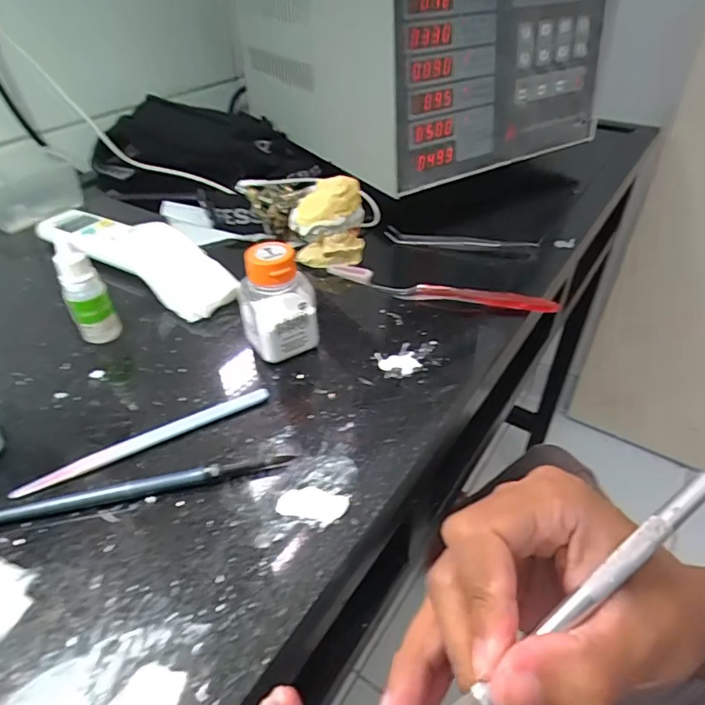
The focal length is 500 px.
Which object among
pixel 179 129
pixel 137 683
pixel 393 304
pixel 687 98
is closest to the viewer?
pixel 137 683

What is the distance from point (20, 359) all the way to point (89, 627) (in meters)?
0.213

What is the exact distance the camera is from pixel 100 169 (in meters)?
0.643

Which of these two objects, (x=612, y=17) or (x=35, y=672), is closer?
(x=35, y=672)

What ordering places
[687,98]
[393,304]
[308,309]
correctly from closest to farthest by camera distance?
[308,309]
[393,304]
[687,98]

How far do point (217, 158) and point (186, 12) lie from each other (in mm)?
276

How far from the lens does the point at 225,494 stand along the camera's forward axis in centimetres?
25.9

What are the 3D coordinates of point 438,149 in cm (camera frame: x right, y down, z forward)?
(9.1, -21.5, 52.8)

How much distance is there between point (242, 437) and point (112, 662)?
0.121 meters

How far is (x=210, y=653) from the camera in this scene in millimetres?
202

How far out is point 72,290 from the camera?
0.330m

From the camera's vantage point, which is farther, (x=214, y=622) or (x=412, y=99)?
(x=412, y=99)

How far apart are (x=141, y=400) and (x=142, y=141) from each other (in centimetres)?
44.4

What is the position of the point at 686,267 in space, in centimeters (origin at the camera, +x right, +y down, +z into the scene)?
(67.3, -17.2, 100.6)

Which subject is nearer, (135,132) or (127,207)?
(127,207)

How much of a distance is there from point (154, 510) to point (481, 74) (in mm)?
520

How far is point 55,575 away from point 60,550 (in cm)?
1.3

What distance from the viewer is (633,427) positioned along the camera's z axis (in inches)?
44.32

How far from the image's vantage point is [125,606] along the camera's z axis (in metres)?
0.216

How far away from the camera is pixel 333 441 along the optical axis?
28.4cm

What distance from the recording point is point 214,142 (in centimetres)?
60.7

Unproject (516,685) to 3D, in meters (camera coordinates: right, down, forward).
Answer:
(0.047, 0.095, 0.143)

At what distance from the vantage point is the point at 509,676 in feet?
0.472
